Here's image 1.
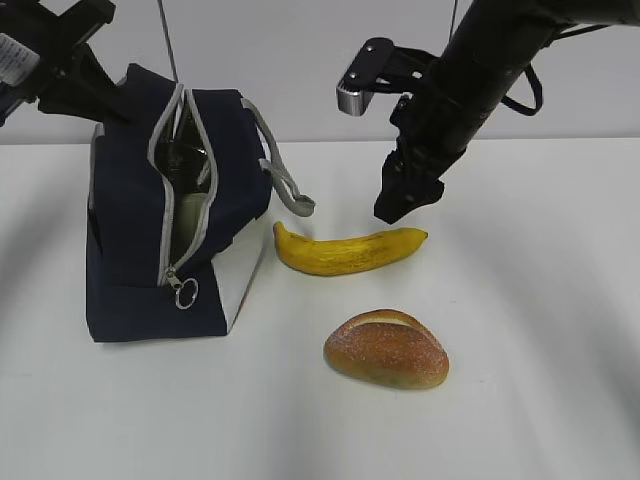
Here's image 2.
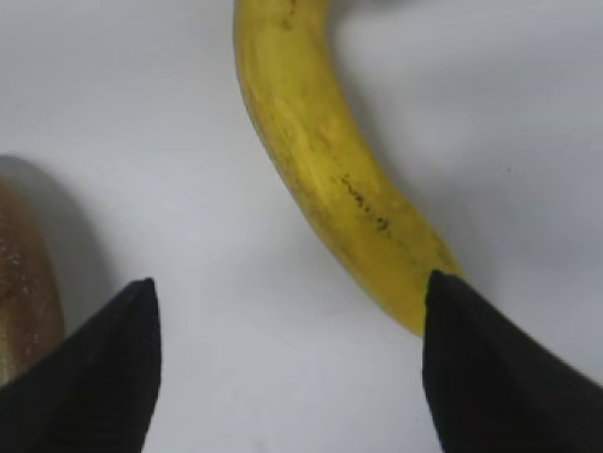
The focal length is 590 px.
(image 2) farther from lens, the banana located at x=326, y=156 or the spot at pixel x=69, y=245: the spot at pixel x=69, y=245
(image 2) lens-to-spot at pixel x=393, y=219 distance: 21.7 centimetres
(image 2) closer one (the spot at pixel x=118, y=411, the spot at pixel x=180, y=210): the spot at pixel x=118, y=411
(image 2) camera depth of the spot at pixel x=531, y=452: 7.6 centimetres
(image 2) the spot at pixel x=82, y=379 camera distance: 8.3 centimetres
